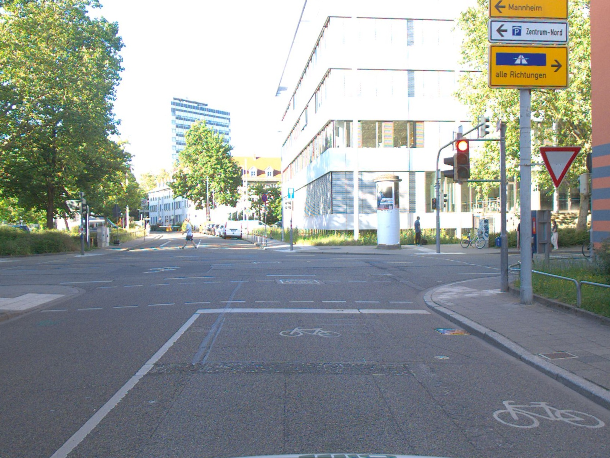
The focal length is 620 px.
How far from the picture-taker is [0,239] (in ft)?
116

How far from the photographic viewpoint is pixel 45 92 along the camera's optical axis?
3562 centimetres

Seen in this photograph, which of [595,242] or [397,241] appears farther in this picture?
[397,241]

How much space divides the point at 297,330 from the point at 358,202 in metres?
34.4

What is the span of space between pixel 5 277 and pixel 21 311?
894cm

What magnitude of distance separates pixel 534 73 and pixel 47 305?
10804 mm

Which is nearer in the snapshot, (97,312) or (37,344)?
(37,344)

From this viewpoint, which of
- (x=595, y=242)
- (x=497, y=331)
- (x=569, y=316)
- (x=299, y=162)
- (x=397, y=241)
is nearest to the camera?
(x=497, y=331)

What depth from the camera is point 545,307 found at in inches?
418

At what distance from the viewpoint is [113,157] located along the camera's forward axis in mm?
47058

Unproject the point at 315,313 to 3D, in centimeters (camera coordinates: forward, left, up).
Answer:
(1087, -19, -142)

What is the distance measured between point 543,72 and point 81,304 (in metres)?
10.3

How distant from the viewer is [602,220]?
16.9 metres

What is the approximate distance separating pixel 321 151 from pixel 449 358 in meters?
46.2

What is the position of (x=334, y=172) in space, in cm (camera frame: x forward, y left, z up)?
(4704, -230, 412)

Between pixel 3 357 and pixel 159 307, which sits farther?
pixel 159 307

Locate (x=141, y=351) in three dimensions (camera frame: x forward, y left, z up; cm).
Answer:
(786, 207, -148)

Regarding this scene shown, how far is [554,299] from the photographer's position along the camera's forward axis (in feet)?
35.3

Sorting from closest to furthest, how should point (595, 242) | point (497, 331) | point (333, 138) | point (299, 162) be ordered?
point (497, 331), point (595, 242), point (333, 138), point (299, 162)

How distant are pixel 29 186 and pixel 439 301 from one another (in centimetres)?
3664

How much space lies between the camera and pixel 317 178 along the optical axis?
181 ft

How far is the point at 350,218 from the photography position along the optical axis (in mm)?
47097

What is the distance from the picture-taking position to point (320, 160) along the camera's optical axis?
170 feet
